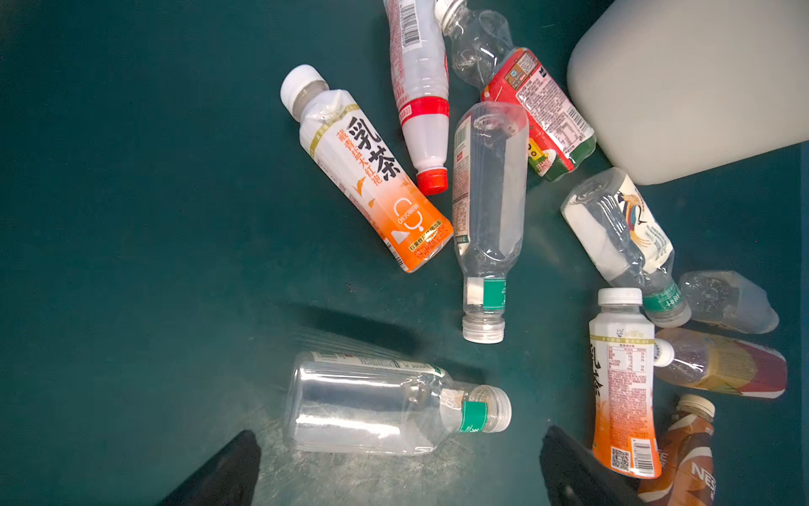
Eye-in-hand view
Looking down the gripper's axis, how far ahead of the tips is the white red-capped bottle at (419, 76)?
23.7 cm.
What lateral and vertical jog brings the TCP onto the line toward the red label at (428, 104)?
3.0 cm to the right; 9.9 cm up.
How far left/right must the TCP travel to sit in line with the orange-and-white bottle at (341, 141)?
4.5 cm to the left.
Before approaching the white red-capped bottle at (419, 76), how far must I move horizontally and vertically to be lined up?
2.2 cm to the right; 11.9 cm up.
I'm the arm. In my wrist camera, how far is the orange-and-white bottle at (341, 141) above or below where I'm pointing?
7.2 cm up.
